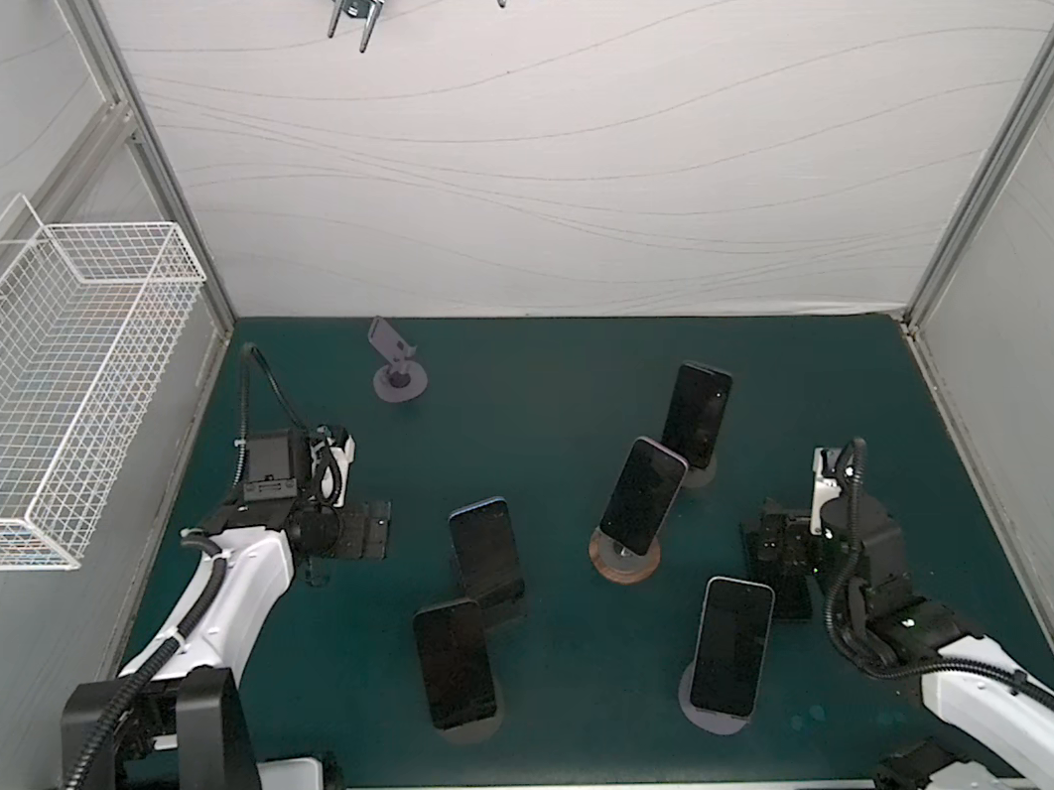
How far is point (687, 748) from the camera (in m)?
0.823
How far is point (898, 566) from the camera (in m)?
0.644
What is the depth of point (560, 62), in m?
0.933
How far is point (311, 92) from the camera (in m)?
0.966
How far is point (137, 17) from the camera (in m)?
0.892
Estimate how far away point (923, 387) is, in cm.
116.9
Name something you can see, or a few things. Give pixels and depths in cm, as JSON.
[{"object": "black phone on grey stand", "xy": [771, 555], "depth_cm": 81.4}, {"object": "wood ring phone stand", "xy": [612, 560], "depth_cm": 95.7}, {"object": "black folding stand", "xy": [506, 606], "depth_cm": 88.4}, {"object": "black phone", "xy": [482, 535], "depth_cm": 82.3}, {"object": "grey stand", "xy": [481, 729], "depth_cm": 78.1}, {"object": "black phone far stand", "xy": [694, 422], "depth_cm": 99.1}]
